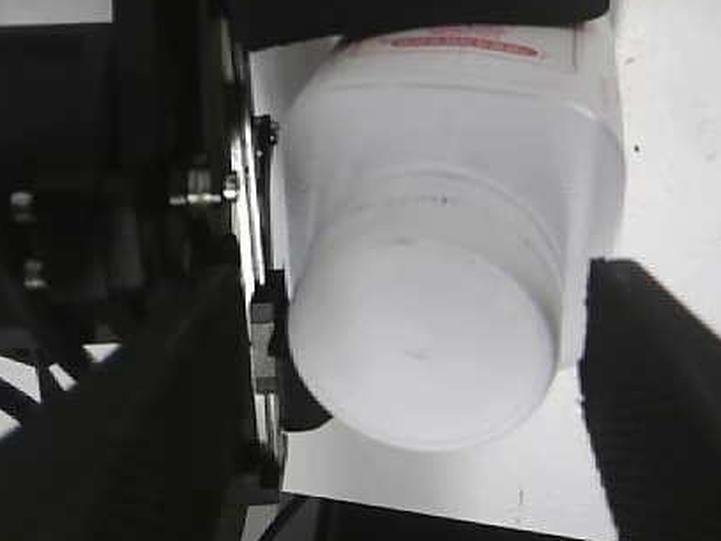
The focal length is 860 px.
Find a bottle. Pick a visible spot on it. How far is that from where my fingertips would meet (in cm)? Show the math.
Where the fingertips would meet: pixel (414, 328), depth ≈ 12.1 cm
Bottle: pixel (451, 156), depth ≈ 12.6 cm
Forward = object depth - fingertip depth = 12.6 - 12.1 = 0.5 cm
Right of the fingertips ≈ 0.5 cm
Down from the fingertips ≈ -2.4 cm
Distance = sqrt(forward^2 + right^2 + down^2) = sqrt(0.5^2 + 0.5^2 + (-2.4)^2) = 2.5 cm
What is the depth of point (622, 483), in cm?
10.4
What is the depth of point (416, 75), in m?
0.135
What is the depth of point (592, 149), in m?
0.132
